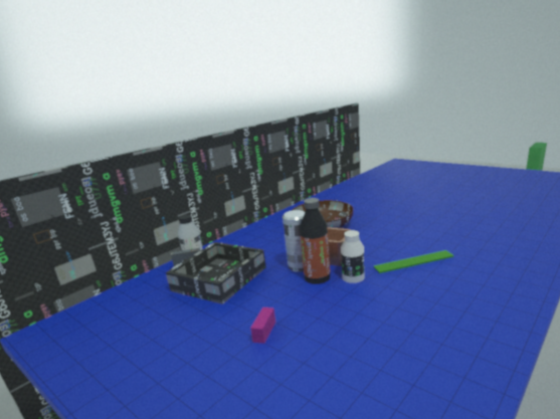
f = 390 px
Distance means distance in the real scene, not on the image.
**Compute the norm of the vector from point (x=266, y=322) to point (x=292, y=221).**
Roughly 243 mm.

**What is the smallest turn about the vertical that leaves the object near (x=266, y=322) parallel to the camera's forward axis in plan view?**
Roughly 20°.

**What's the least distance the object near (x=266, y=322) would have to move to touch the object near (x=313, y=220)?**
Roughly 145 mm.

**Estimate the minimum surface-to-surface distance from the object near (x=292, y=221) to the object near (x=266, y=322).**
Roughly 183 mm.

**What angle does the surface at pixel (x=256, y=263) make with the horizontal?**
Roughly 89°.

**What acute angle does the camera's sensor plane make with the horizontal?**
Roughly 71°.

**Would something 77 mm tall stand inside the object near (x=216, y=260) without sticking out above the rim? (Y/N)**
N.

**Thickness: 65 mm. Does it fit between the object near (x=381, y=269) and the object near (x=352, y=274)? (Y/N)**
N.

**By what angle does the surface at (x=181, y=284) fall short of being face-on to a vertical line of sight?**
Roughly 90°.

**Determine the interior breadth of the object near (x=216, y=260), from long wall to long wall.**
Roughly 127 mm.

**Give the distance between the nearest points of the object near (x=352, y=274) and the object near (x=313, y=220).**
Roughly 26 mm.

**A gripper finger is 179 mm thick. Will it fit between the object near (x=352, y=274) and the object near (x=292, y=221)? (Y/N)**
N.

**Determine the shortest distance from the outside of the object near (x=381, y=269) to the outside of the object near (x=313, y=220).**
Roughly 102 mm.

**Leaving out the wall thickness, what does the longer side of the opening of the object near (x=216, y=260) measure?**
Roughly 146 mm.

